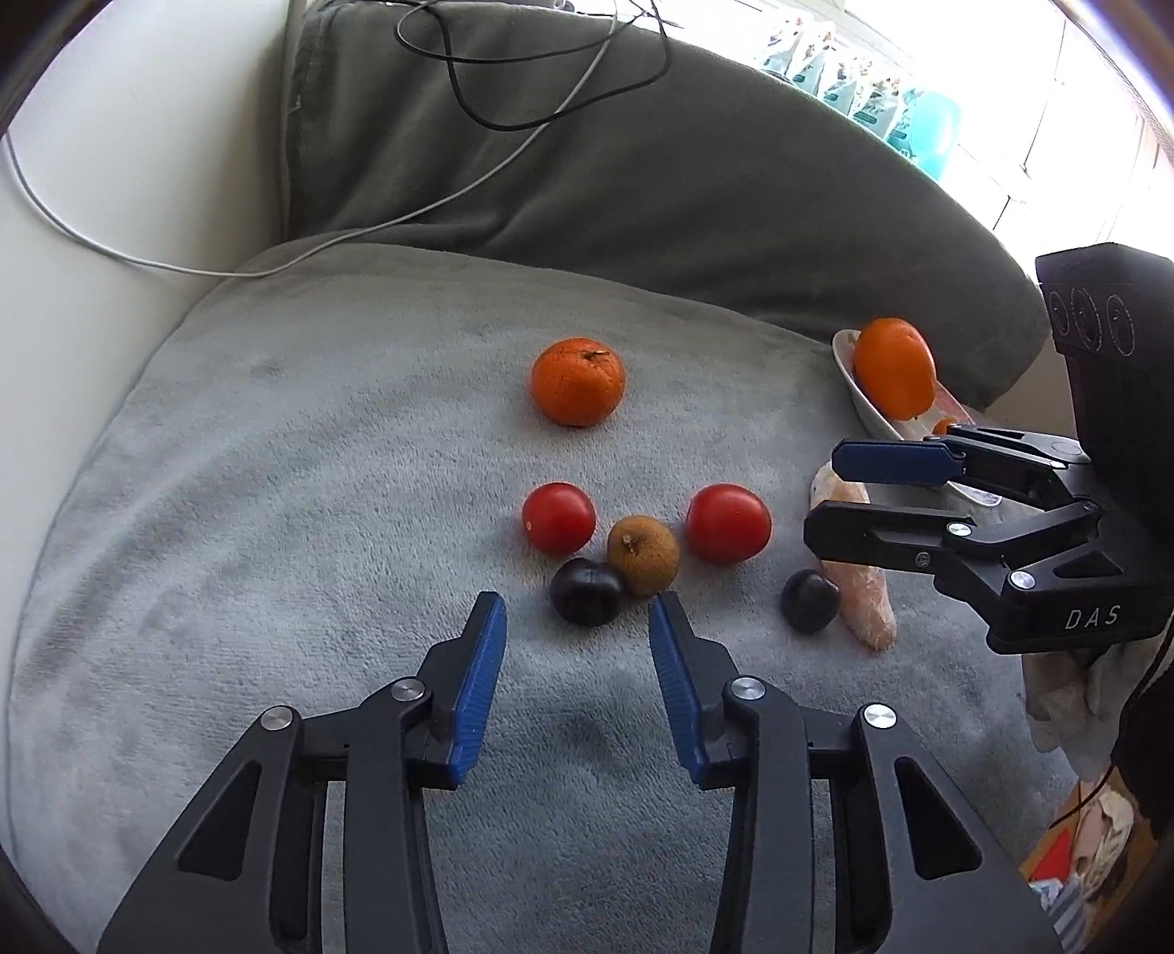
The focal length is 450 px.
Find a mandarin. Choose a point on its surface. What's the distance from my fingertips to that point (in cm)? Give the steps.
Where the fingertips would meet: pixel (577, 605), depth ≈ 13.1 cm
Mandarin: pixel (578, 380), depth ≈ 18.2 cm
Ahead = object depth − fingertip depth = 18.2 − 13.1 = 5.1 cm
Right of the fingertips ≈ 0.0 cm
Down from the fingertips ≈ -7.9 cm
Total distance = √(ahead² + right² + down²) = √(5.1² + 0.0² + (-7.9)²) = 9.4 cm
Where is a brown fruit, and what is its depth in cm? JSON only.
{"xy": [644, 555], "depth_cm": 14.6}
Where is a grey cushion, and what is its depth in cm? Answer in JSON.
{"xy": [624, 184], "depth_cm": 26.9}
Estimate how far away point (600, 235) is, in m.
0.301
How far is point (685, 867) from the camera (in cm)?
9.4
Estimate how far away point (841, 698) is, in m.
0.138
